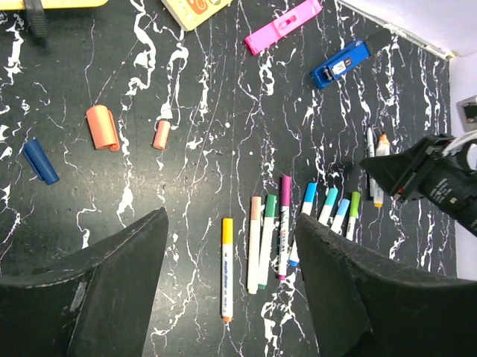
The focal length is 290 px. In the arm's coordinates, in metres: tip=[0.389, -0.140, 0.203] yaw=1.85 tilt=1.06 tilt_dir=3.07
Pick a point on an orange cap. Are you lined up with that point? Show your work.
Orange cap: at (165, 126)
Where the gripper would land, going straight down: (138, 211)
Gap right in the image ≈ 0.023 m
Gap up in the image ≈ 0.094 m
Image right, in the arm's axes = (cos(yaw), sin(yaw)) = (cos(1.85), sin(1.85)) = (-0.276, 0.961)
Image up, in the arm's axes = (-sin(yaw), cos(yaw)) = (-0.961, -0.276)
Move = gap right * image right + gap up * image up = 0.023 * (-0.276, 0.961) + 0.094 * (-0.961, -0.276) = (-0.097, -0.004) m
Goal = tip + move = (0.389, -0.140) + (-0.097, -0.004) = (0.292, -0.144) m
Length of the move = sqrt((-0.097)^2 + (-0.004)^2) = 0.097 m
Lined up (within 0.02 m)? 0.097 >= 0.02, so no
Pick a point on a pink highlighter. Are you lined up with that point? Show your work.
Pink highlighter: at (262, 39)
Where the gripper would land, going straight down: (138, 211)
Gap right in the image ≈ 0.155 m
Gap up in the image ≈ 0.237 m
Image right, in the arm's axes = (cos(yaw), sin(yaw)) = (cos(1.85), sin(1.85)) = (-0.276, 0.961)
Image up, in the arm's axes = (-sin(yaw), cos(yaw)) = (-0.961, -0.276)
Move = gap right * image right + gap up * image up = 0.155 * (-0.276, 0.961) + 0.237 * (-0.961, -0.276) = (-0.271, 0.084) m
Goal = tip + move = (0.389, -0.140) + (-0.271, 0.084) = (0.118, -0.056) m
Length of the move = sqrt((-0.271)^2 + 0.084^2) = 0.284 m
Lined up (within 0.02 m)? 0.284 >= 0.02, so no
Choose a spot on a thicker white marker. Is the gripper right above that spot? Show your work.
Thicker white marker: at (307, 206)
Where the gripper would land, going straight down: (138, 211)
Gap right in the image ≈ 0.234 m
Gap up in the image ≈ 0.008 m
Image right, in the arm's axes = (cos(yaw), sin(yaw)) = (cos(1.85), sin(1.85)) = (-0.276, 0.961)
Image up, in the arm's axes = (-sin(yaw), cos(yaw)) = (-0.961, -0.276)
Move = gap right * image right + gap up * image up = 0.234 * (-0.276, 0.961) + 0.008 * (-0.961, -0.276) = (-0.072, 0.223) m
Goal = tip + move = (0.389, -0.140) + (-0.072, 0.223) = (0.317, 0.083) m
Length of the move = sqrt((-0.072)^2 + 0.223^2) = 0.234 m
Lined up (within 0.02 m)? 0.234 >= 0.02, so no
